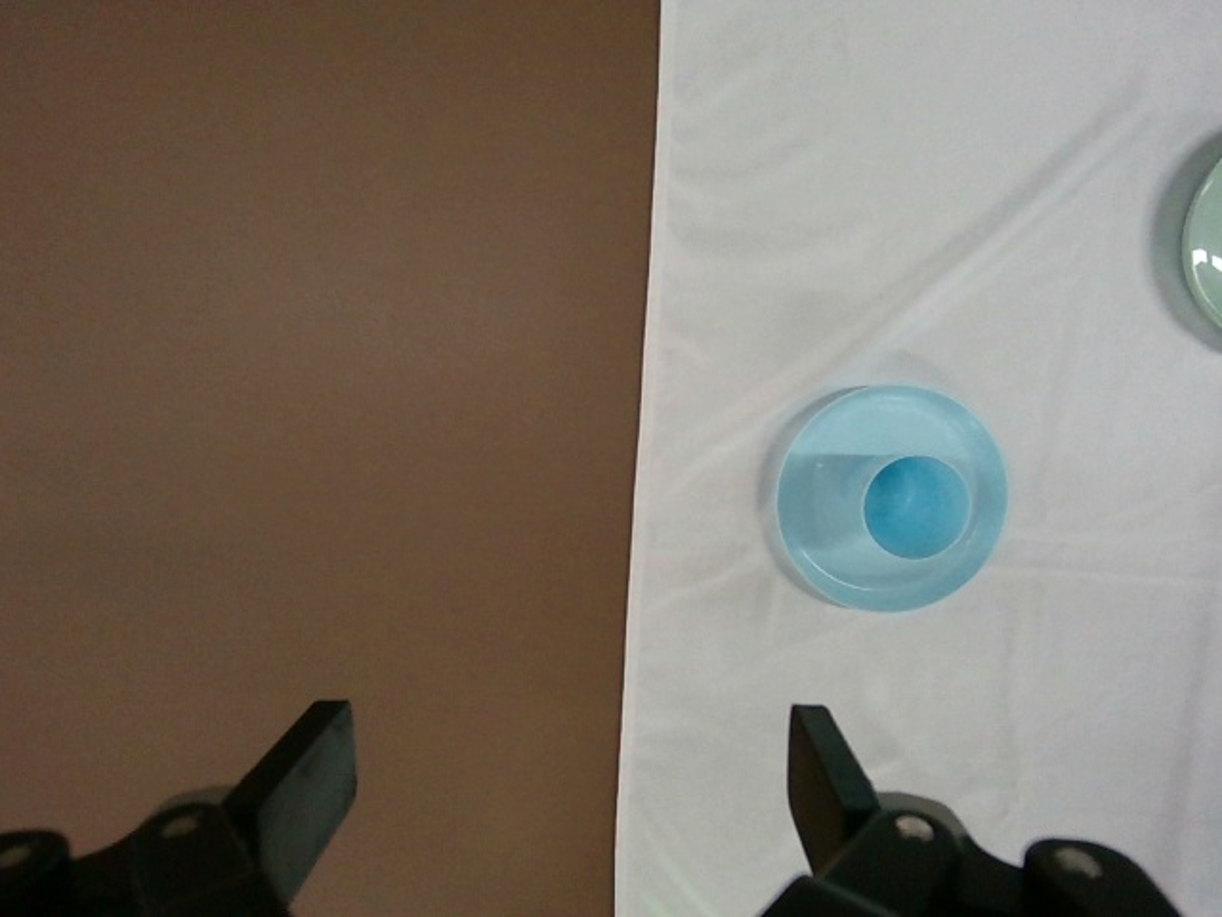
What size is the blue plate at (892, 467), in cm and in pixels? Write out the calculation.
Actual size ~ 18.6 cm
Edge pixels: (778, 498), (1007, 498)
Size in pixels = 1007 - 778 = 229 px
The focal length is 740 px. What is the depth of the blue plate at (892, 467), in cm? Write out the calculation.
Depth = focal length * actual size / size in pixels = 740 * 18.6 / 229 = 60.1 cm
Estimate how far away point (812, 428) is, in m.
0.596
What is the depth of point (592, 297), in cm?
59.2
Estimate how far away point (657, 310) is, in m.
0.592
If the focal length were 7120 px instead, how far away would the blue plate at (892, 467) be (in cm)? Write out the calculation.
Depth = focal length * actual size / size in pixels = 7120 * 18.6 / 229 = 578.3 cm
